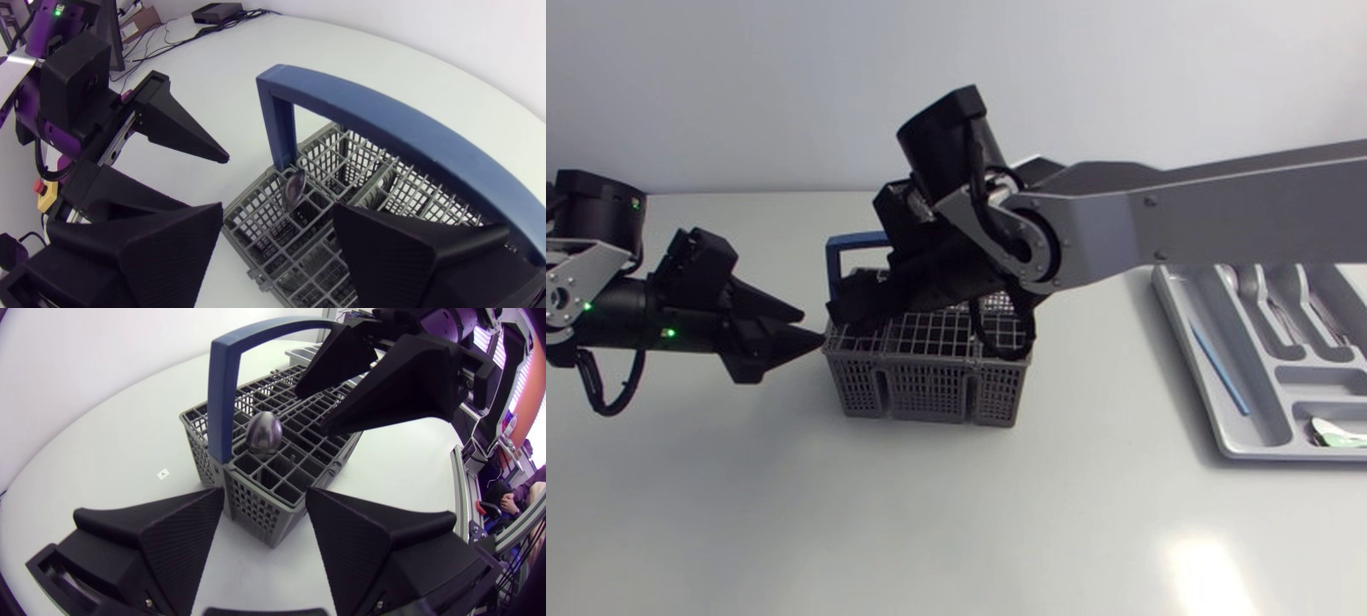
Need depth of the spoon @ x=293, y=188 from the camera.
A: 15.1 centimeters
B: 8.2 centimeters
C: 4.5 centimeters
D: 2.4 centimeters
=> A
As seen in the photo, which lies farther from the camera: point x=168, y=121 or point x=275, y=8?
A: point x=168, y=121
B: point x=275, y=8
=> B
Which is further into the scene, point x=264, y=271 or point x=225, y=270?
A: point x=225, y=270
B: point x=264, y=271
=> A
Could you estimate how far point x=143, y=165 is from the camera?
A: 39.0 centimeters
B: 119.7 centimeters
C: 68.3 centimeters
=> A
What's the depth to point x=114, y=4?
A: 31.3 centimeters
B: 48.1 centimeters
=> B
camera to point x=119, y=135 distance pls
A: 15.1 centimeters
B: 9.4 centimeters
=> A
